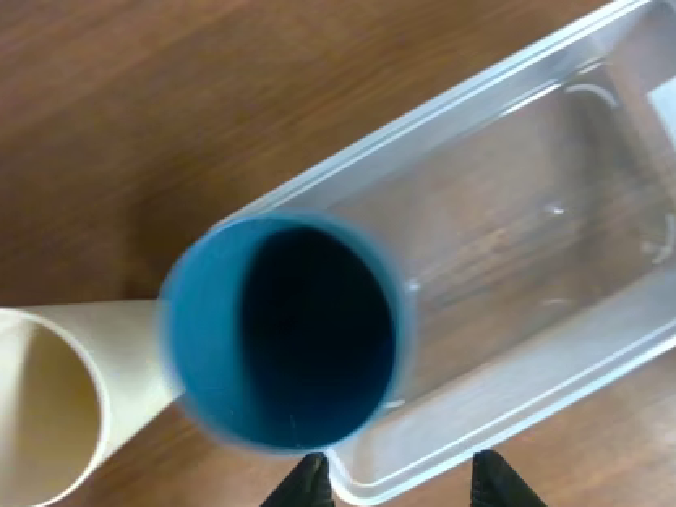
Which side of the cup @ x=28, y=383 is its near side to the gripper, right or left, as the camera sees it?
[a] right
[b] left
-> [a] right
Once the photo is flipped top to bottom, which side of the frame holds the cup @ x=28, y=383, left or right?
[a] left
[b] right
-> [a] left
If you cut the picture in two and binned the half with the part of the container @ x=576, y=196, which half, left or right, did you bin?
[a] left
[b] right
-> [b] right
